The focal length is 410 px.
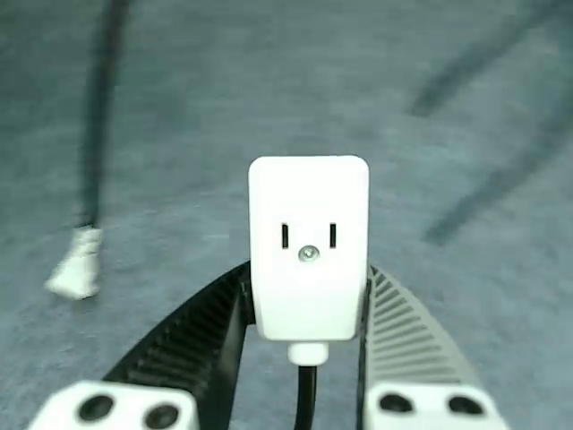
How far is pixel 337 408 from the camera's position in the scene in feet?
0.86

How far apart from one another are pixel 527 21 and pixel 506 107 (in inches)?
1.45

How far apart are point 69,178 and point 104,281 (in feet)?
0.21

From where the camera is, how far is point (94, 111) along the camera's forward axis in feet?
0.67

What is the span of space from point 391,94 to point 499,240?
0.317 ft

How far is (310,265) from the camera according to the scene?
11.5 centimetres

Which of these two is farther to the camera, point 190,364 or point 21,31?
point 21,31

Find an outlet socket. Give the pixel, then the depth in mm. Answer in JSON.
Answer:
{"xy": [309, 243], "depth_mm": 114}

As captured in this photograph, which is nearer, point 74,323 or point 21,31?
point 21,31

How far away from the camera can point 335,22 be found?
0.18 metres

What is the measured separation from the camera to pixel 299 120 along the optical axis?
0.647ft

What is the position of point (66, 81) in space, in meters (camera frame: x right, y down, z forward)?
(-0.105, -0.063, 0.202)

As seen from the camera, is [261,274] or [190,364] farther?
[261,274]

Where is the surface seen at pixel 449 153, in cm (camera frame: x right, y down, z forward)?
(8.3, -2.8, 19.8)

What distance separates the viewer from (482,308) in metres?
0.23

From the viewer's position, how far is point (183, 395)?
7.6 cm

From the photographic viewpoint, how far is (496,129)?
0.632 feet

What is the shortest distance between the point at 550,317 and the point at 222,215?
194mm
